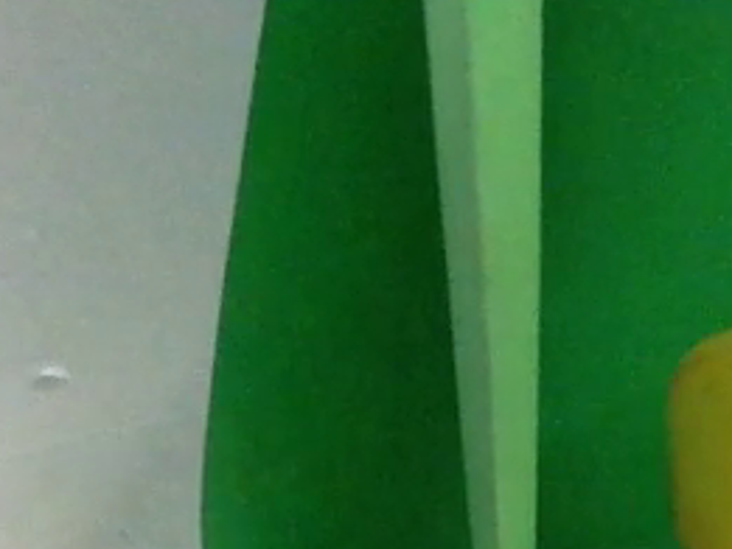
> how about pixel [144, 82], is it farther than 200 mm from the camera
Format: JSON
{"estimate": false}
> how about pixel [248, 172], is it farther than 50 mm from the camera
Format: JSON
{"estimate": true}
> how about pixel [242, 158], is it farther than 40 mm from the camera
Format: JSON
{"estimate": true}
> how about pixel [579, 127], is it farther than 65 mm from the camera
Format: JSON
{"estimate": true}
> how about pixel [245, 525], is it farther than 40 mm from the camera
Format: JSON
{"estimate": true}
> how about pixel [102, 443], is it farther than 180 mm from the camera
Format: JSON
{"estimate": false}
